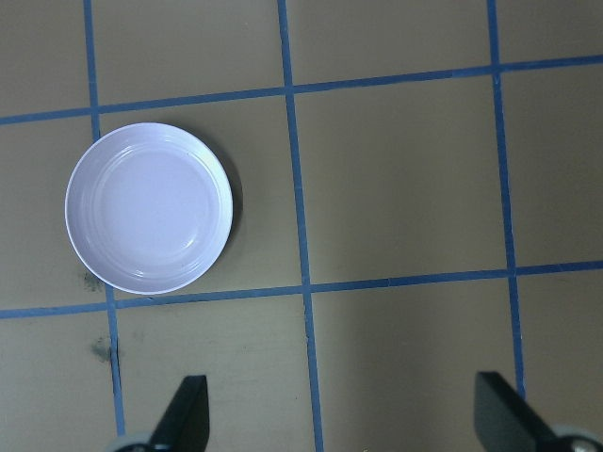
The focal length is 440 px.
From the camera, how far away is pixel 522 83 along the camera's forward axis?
50.2 centimetres

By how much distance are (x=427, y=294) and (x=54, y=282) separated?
45.0cm

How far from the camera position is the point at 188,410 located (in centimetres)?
12.2

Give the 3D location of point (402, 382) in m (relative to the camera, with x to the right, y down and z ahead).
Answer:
(0.112, 0.186, 0.509)

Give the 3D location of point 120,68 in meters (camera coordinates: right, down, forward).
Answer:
(-0.226, -0.188, 0.527)

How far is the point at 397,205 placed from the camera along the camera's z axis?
50.9cm

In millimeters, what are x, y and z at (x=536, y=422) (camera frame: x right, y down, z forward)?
(60, 52, 112)

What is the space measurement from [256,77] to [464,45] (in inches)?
9.64

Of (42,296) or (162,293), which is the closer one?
(162,293)

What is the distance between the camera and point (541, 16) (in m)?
0.501

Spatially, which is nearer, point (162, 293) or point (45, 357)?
point (162, 293)

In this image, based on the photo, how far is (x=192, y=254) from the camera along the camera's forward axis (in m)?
0.516

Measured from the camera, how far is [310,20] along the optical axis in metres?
0.515

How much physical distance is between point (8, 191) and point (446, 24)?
1.851 feet

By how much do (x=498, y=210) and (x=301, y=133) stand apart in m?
0.247

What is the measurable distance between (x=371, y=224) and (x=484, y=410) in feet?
1.245

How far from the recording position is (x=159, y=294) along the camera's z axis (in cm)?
52.4

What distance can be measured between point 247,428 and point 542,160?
46.7 cm

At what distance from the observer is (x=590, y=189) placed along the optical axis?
0.497 m

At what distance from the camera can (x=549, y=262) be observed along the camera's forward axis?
1.640ft
